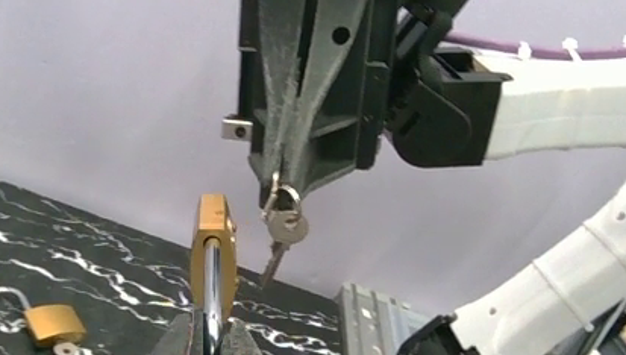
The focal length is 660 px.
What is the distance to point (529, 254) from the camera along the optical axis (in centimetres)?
88.0

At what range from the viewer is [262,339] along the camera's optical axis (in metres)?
0.71

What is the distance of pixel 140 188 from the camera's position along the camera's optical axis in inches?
31.94

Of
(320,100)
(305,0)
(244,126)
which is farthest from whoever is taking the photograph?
(244,126)

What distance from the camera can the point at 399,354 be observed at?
0.59 metres

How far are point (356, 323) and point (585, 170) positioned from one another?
327 millimetres

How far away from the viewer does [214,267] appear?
6.38 inches

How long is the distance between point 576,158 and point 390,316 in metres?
0.29

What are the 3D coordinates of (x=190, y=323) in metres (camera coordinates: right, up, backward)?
(-0.026, -0.030, -0.133)

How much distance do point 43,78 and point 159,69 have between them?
141 millimetres

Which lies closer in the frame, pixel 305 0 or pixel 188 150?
pixel 305 0

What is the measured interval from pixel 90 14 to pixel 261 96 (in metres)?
0.50

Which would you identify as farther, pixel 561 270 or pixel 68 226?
pixel 68 226

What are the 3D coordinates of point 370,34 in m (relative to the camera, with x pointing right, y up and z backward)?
(0.025, 0.066, -0.322)

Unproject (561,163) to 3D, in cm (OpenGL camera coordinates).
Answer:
(29.1, 1.4, -83.1)

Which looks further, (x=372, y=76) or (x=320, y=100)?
(x=372, y=76)

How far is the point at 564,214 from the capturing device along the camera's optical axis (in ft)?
2.82

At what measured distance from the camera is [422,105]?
398mm

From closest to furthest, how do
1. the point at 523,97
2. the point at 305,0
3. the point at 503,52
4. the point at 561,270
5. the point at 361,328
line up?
the point at 305,0
the point at 523,97
the point at 503,52
the point at 561,270
the point at 361,328

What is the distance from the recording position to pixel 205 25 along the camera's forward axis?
2.437 ft

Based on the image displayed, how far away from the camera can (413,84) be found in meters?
0.39

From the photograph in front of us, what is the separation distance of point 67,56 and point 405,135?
1.622 feet

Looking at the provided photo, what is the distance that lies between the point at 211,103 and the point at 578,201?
463 mm
